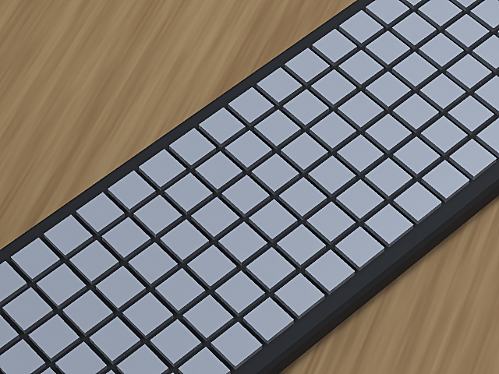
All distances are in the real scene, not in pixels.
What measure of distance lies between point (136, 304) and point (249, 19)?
7.57 inches

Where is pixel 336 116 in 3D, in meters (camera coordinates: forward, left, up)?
(0.751, -0.042, 0.034)

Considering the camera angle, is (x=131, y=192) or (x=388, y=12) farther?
(x=388, y=12)

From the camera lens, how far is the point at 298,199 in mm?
722

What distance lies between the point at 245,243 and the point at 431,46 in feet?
0.498

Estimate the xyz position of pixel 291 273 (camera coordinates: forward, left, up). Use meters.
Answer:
(0.699, -0.019, -0.039)

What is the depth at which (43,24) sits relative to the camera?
2.649 ft

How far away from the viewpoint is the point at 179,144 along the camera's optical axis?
74.0 cm

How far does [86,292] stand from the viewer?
692mm

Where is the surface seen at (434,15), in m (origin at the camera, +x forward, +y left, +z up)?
(0.789, -0.095, 0.088)

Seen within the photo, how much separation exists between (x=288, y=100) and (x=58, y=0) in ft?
0.474

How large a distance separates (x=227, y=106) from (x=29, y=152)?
0.329 ft

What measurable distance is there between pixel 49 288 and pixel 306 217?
12.3 cm

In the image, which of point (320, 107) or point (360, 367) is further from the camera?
point (320, 107)

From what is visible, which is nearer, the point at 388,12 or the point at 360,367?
the point at 360,367

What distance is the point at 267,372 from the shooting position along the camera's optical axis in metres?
0.675

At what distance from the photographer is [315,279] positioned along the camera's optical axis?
697 mm

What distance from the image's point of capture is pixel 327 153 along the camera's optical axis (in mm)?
739

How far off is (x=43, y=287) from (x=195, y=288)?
68mm

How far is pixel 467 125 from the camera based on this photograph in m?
0.747

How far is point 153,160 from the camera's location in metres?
0.735
